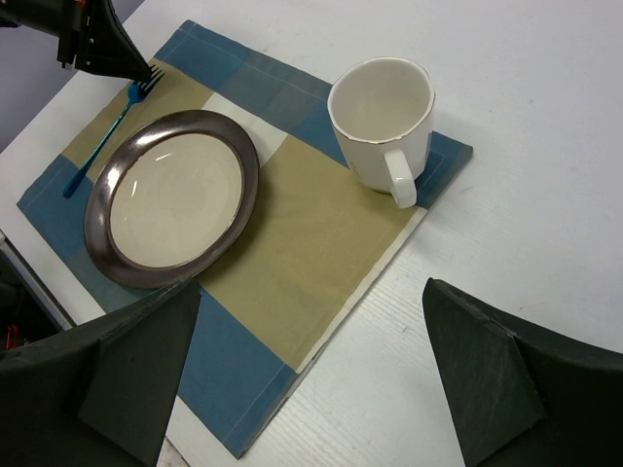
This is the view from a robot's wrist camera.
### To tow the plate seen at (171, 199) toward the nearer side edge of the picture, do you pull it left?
yes

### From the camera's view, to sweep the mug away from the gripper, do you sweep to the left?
no

